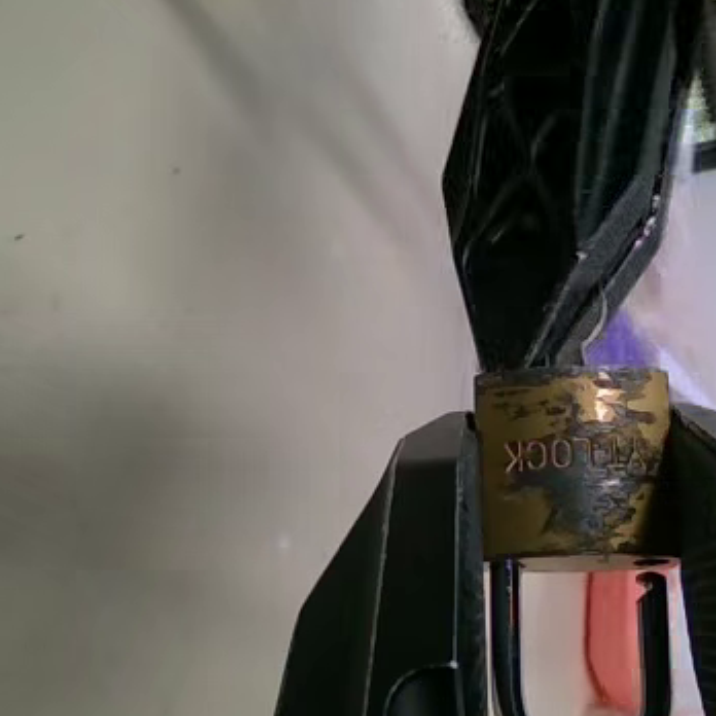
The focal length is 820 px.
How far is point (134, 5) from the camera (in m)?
0.190
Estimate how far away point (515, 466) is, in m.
0.092
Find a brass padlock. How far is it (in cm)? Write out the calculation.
Pixel: (570, 490)
Edge pixels: (571, 369), (577, 556)
Size in pixels = √((577 - 571)² + (556 - 369)²) = 187 px
Physical size ≈ 2.1 cm
Depth = focal length · physical size / size in pixels = 820 · 2.1 / 187 = 9.2 cm
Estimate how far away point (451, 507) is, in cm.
7.6
